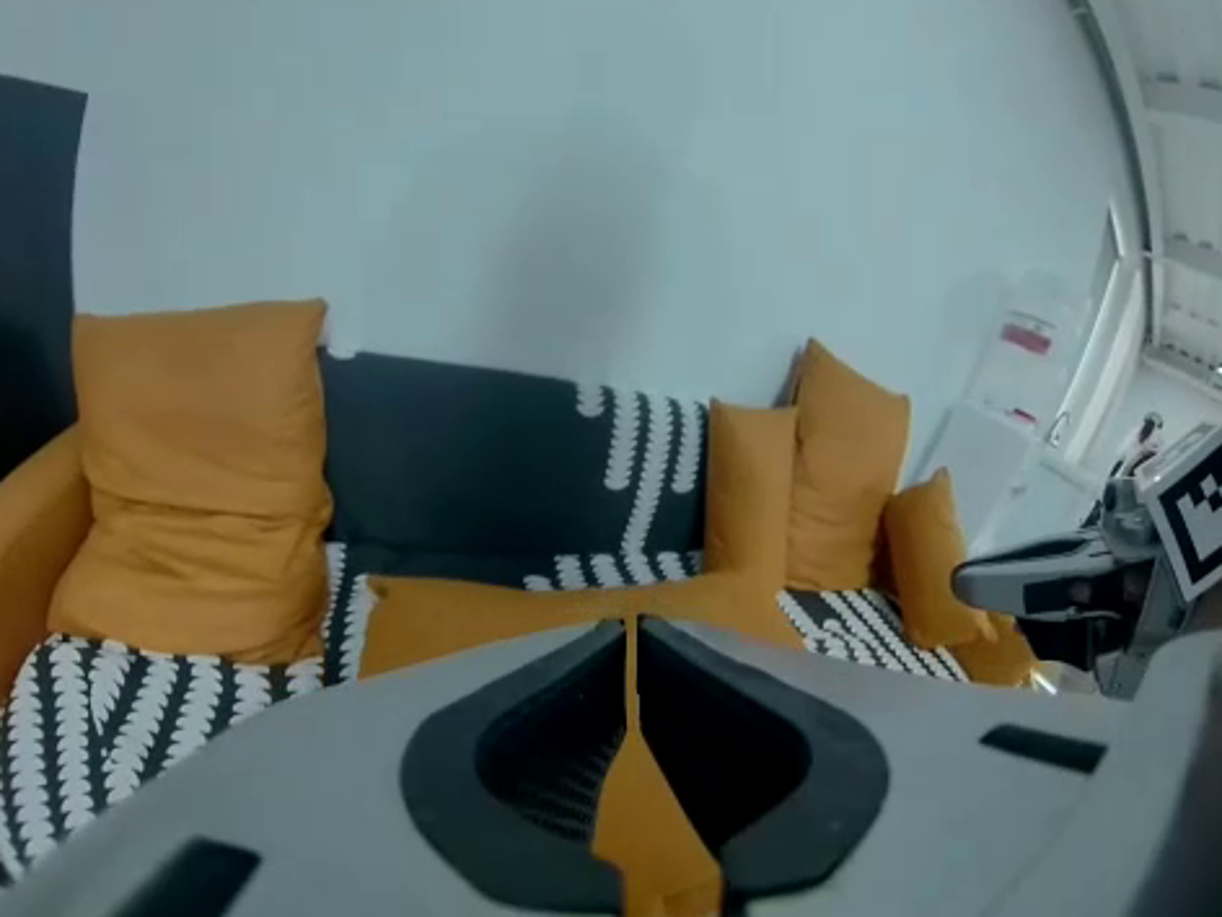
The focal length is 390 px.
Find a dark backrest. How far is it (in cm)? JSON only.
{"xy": [446, 459], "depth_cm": 55.8}
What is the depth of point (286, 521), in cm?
40.0
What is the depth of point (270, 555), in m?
0.368
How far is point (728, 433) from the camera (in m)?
0.657
